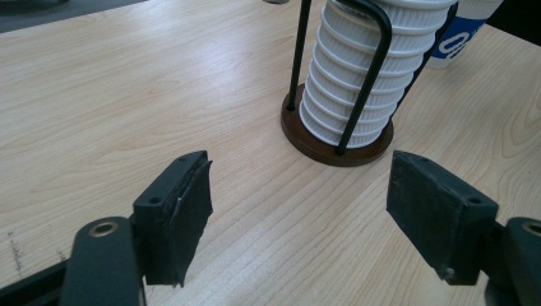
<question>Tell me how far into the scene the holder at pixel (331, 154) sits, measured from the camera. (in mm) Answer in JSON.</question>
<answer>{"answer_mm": 234}</answer>
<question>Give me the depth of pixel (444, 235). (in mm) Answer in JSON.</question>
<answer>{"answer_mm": 72}</answer>
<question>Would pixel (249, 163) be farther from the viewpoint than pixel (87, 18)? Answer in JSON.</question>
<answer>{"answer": false}</answer>
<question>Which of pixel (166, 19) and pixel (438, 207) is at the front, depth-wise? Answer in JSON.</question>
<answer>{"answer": "pixel (438, 207)"}</answer>
